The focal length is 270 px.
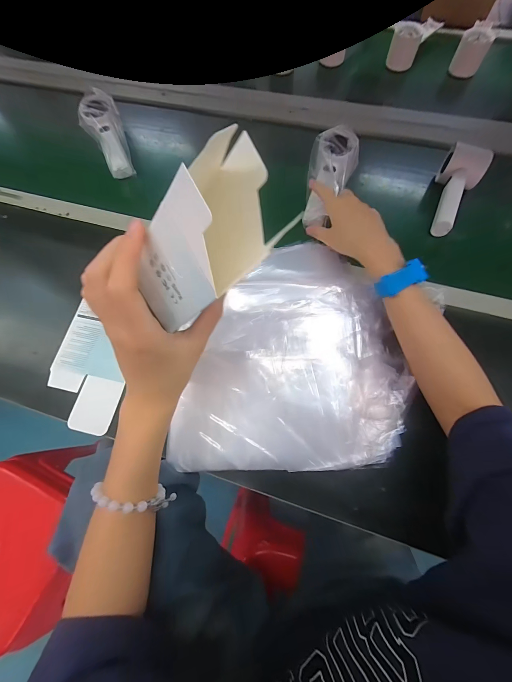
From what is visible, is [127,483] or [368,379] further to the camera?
[368,379]

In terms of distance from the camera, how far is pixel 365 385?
32.8cm

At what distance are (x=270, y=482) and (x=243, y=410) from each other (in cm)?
9.7

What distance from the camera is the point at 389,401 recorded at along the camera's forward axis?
0.301 m

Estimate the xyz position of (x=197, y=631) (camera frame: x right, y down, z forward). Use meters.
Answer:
(-0.063, 0.313, 0.291)

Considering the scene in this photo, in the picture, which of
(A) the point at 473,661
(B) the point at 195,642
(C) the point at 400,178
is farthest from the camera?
(C) the point at 400,178

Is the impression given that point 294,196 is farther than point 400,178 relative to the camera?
Yes

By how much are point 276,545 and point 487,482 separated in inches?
17.47

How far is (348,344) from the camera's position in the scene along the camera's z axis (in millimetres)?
342

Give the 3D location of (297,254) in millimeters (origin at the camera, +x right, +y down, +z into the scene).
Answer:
(65, -136, 424)

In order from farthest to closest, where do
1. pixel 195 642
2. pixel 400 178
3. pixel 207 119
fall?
pixel 207 119
pixel 400 178
pixel 195 642

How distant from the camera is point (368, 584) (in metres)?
0.385

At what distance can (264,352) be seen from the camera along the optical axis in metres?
0.345

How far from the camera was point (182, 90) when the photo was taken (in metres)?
0.574

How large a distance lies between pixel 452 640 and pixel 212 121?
2.847 feet

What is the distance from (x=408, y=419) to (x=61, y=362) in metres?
0.481

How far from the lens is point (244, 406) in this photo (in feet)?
1.112

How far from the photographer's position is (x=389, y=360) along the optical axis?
1.133 ft

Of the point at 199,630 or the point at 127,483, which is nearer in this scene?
the point at 127,483

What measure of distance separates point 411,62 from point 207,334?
75.1 cm

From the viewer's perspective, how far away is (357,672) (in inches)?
9.92

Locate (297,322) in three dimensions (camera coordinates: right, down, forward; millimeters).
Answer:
(54, -25, 354)

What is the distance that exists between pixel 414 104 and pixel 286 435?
2.575 ft
